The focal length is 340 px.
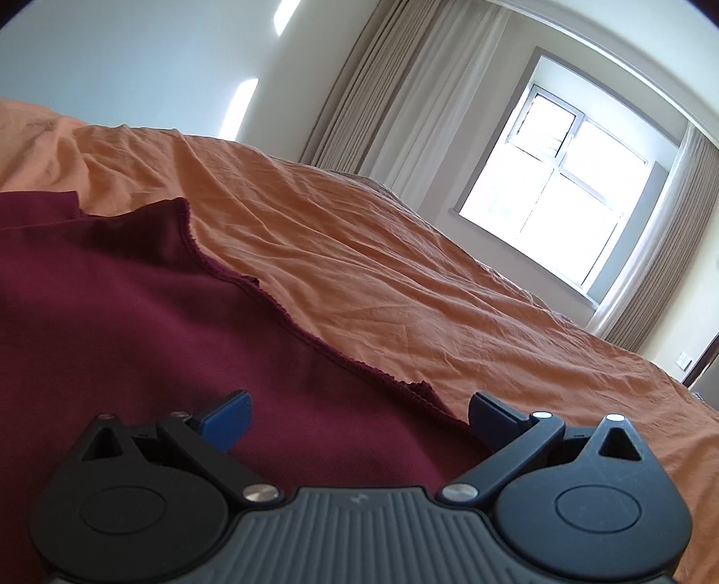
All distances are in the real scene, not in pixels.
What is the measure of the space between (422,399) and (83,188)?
1.260 ft

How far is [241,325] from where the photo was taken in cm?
20.6

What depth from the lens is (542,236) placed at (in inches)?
111.17

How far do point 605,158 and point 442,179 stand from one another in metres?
1.777

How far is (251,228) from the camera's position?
39.8 cm

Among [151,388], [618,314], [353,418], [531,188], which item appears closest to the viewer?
[151,388]

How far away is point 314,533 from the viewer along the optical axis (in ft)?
0.144

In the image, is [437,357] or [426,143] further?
[426,143]

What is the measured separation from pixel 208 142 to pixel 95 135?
23.1 centimetres

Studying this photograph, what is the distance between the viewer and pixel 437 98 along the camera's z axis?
228.8cm

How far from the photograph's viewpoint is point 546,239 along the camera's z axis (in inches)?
110.96

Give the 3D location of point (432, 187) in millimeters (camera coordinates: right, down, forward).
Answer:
(579, -833, 2564)

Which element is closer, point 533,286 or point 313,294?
point 313,294

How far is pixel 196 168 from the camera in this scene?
437 millimetres

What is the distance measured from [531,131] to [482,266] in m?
2.919

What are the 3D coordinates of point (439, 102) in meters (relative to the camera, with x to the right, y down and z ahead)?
(0.619, -1.490, 2.295)

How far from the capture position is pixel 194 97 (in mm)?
1538

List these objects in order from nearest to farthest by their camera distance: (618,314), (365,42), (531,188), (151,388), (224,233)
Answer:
(151,388) < (224,233) < (618,314) < (365,42) < (531,188)

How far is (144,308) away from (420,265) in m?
0.423

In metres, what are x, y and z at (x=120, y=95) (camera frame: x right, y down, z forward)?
(-1.151, -0.986, 1.133)

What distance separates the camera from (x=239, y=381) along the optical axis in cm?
16.1

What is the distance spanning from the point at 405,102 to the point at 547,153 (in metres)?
1.471

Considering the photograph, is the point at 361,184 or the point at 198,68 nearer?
the point at 361,184
